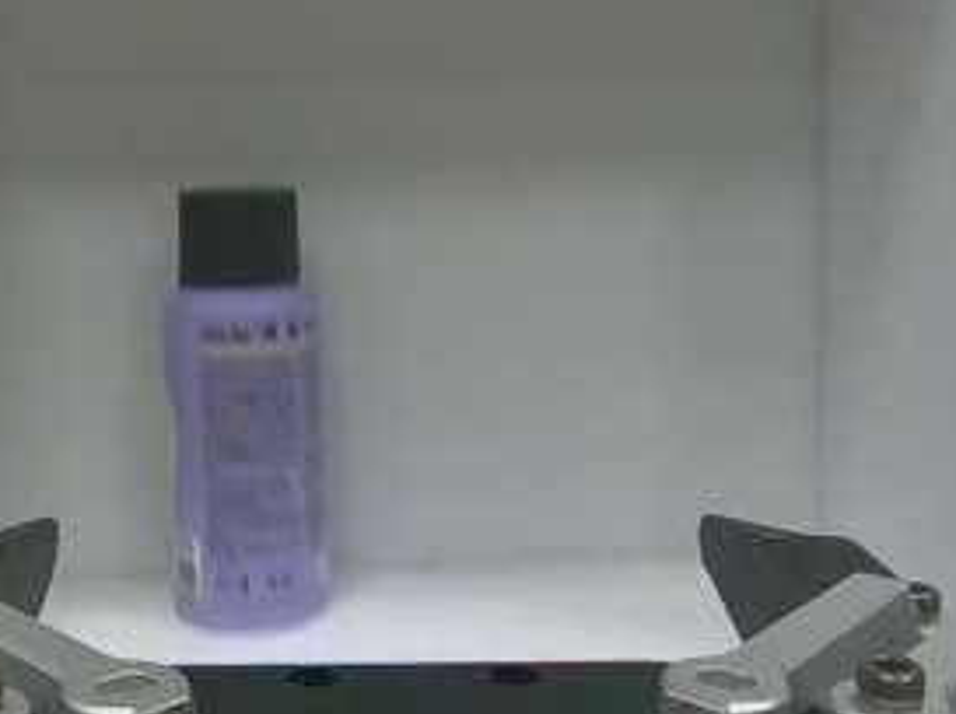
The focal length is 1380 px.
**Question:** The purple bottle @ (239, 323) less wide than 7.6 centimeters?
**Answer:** yep

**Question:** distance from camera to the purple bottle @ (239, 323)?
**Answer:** about 35.2 centimeters

